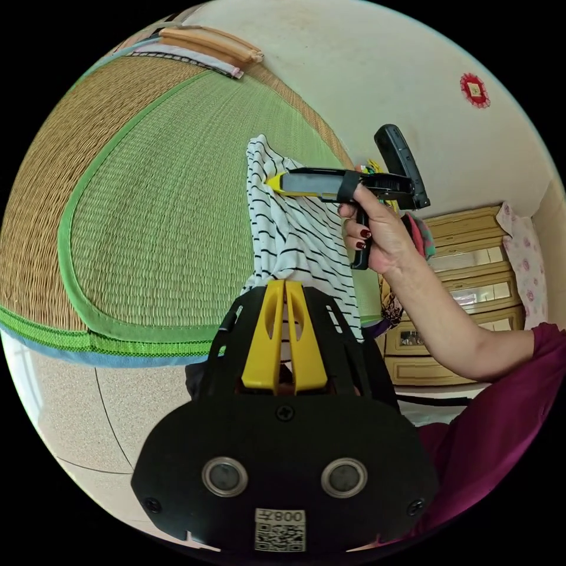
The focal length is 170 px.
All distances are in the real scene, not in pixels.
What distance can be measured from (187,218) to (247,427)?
6.45 inches

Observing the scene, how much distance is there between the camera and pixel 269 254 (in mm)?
182

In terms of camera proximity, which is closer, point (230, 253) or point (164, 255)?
point (164, 255)

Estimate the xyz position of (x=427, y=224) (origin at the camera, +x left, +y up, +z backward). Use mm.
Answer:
(-1485, 660, -1268)

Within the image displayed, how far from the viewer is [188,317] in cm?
12.3

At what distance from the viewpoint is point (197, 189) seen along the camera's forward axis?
142 mm

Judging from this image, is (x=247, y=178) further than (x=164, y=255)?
Yes

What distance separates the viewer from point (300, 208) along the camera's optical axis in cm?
25.5

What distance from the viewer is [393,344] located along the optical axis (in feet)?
4.61

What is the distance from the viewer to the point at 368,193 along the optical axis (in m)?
0.16

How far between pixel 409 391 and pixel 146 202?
2.08 meters

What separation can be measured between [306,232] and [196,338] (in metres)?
0.21

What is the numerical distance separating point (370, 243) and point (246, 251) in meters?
0.16

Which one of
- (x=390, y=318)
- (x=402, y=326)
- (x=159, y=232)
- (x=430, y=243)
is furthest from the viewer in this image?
(x=402, y=326)

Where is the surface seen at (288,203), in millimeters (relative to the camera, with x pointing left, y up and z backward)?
(-4, 127, -232)

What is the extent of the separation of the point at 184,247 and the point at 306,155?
0.42 meters

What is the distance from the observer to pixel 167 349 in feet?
0.35

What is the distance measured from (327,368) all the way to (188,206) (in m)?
0.17

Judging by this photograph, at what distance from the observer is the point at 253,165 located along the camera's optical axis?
19.1 cm

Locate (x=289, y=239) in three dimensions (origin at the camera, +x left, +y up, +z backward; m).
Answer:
(-0.006, 0.060, -0.200)

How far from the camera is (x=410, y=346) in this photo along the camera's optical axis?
50.62 inches

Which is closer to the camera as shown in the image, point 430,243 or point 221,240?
point 221,240

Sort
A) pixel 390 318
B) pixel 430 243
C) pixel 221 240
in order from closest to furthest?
pixel 221 240, pixel 390 318, pixel 430 243
